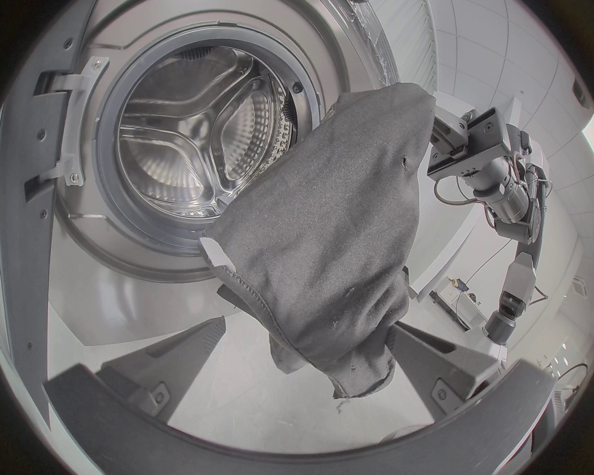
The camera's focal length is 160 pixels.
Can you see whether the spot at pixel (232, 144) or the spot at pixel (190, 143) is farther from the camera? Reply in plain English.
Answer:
The spot at pixel (232, 144) lies farther out.
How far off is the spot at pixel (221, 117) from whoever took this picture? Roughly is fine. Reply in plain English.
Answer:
Close to 340 mm.
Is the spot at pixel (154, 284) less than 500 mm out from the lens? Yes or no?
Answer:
yes
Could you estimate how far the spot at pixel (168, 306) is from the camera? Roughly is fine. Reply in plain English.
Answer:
About 261 mm from the camera.
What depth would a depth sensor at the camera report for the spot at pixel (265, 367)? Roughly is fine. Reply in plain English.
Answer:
Looks like 381 mm.
